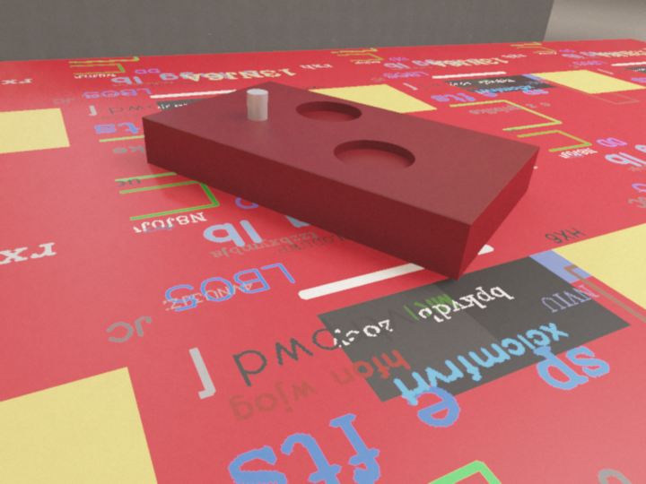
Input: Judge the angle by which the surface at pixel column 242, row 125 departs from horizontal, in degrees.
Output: approx. 0 deg
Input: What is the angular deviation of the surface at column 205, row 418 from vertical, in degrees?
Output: approx. 90 deg
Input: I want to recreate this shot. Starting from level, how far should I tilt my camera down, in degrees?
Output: approx. 31 deg
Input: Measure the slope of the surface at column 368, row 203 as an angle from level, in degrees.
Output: approx. 90 deg
